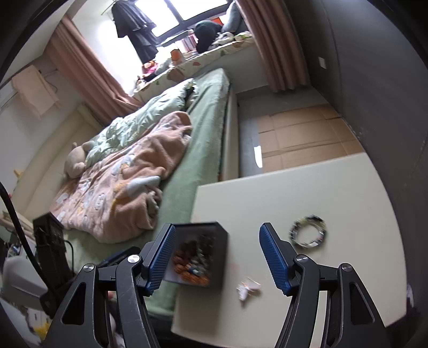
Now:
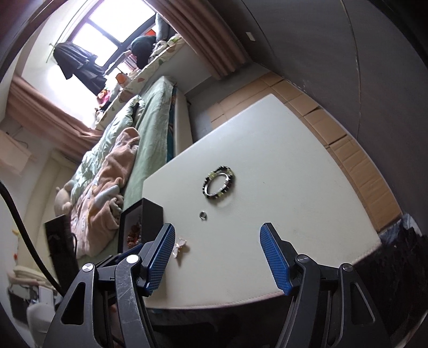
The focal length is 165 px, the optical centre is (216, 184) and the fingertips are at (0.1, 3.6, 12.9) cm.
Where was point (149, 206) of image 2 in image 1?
[220, 232]
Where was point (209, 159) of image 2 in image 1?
[294, 198]
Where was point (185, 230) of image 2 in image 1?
[257, 271]
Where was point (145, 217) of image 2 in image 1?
[215, 246]
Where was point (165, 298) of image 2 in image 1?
[213, 334]
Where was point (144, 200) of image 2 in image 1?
[217, 224]
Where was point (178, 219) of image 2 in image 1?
[249, 255]
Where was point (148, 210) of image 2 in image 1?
[218, 237]
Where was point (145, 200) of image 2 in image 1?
[218, 224]
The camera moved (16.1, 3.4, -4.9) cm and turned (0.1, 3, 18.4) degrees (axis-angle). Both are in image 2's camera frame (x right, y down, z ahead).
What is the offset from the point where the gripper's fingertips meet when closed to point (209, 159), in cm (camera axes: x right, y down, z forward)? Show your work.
Same point in image 1: (294, 198)
Lens distortion: too large to triangulate
Depth ≈ 34.6 cm
Right of the camera ≈ -1.4 cm
Down from the camera ≈ -5.1 cm
Offset = (right, down, depth) − fingertips = (-1.4, -5.1, 34.6) − (0.1, 3.6, 12.9) = (-1.5, -8.7, 21.7) cm
Would the fingertips close on that exact spot? no
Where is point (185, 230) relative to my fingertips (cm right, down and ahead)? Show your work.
Same point in image 1: (257, 271)
Lens distortion: too large to triangulate
Depth ≈ 29.7 cm
Right of the camera ≈ -5.8 cm
Down from the camera ≈ 8.8 cm
Offset = (right, down, depth) − fingertips = (-5.8, 8.8, 29.7) − (0.1, 3.6, 12.9) = (-5.9, 5.2, 16.8) cm
Would the fingertips close on that exact spot? no
